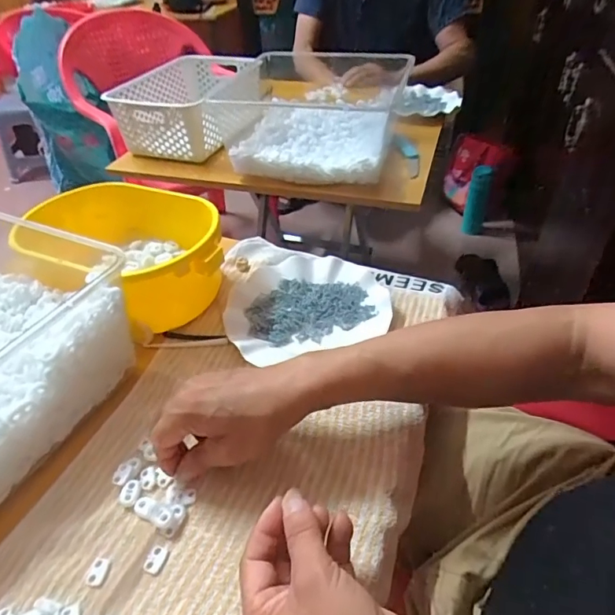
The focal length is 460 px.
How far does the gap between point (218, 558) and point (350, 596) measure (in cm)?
13.7

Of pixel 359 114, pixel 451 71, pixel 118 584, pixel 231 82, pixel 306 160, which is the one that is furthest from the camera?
pixel 451 71

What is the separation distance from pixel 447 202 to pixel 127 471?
4.914 ft

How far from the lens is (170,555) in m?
0.350

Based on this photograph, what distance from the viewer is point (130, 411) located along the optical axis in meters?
0.442

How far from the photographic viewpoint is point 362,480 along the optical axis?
1.269 feet

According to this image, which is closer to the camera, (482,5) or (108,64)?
(108,64)

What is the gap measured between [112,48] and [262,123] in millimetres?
762

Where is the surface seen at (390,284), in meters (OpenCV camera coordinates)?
(0.105, -0.029, 0.580)

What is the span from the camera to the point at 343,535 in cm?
31.6

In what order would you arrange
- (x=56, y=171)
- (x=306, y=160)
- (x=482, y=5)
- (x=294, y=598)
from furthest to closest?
(x=482, y=5), (x=56, y=171), (x=306, y=160), (x=294, y=598)

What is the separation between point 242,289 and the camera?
551 mm

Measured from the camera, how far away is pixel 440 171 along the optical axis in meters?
1.637

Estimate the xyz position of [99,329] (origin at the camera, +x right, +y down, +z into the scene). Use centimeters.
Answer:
(-18.4, 1.9, 40.8)

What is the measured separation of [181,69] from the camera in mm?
1029

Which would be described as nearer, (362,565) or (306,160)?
(362,565)

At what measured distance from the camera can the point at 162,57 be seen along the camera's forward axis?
57.33 inches

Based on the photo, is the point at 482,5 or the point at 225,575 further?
the point at 482,5

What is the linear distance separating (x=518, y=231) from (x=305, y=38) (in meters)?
0.990

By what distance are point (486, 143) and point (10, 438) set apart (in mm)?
1695

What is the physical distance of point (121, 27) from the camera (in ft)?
4.573

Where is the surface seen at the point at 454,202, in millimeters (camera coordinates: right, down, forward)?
(532, -381, 1670)

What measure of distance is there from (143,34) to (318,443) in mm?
1468
